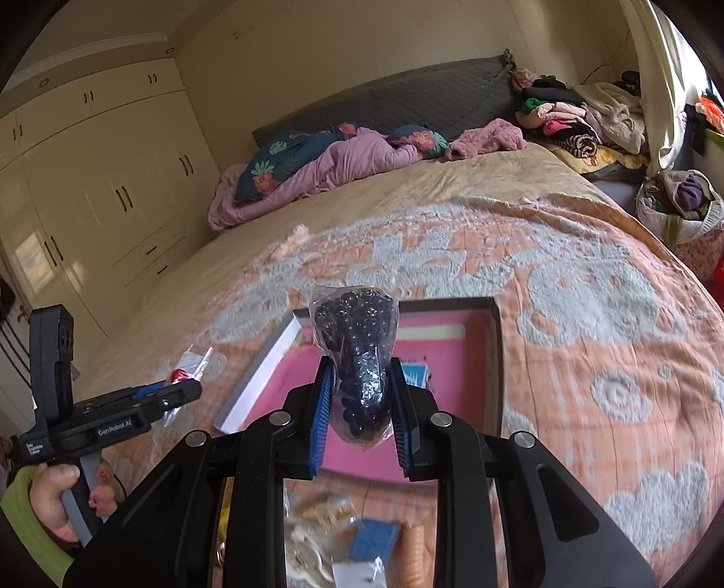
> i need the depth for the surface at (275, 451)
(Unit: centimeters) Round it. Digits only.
6
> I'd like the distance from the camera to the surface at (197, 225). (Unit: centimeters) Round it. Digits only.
232
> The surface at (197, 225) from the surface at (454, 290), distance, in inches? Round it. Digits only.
105
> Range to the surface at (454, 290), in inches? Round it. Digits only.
16
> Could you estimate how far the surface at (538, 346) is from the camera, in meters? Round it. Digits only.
0.26
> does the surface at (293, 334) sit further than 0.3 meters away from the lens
yes
